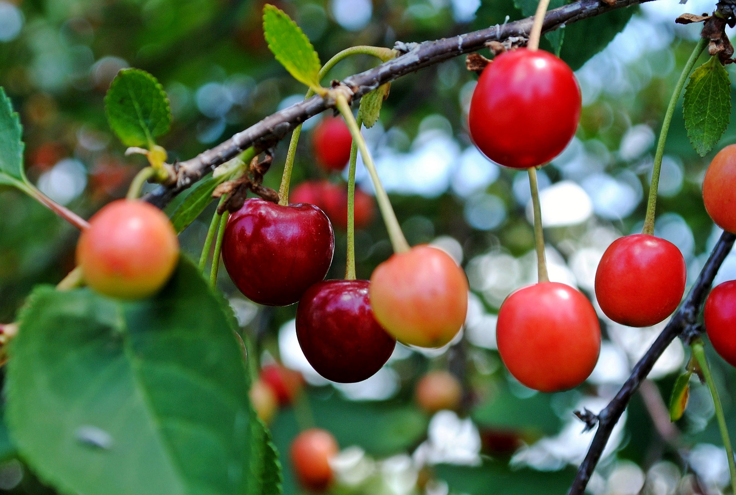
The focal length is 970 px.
Point (174, 391) closer than 10 inches to the lens? True or false? Answer: True
The cherry at (525, 108) closer than 4 inches to the lens? True or false? Answer: False
The green leaf at (707, 105) closer than 10 inches to the lens? True or false? Answer: True
The cherry stem at (664, 137) closer than 5 inches to the lens? True or false? Answer: False
Point (156, 390) closer than 10 inches to the lens? True or false? Answer: True
Point (311, 239) closer than 10 inches to the lens? True or false? Answer: True
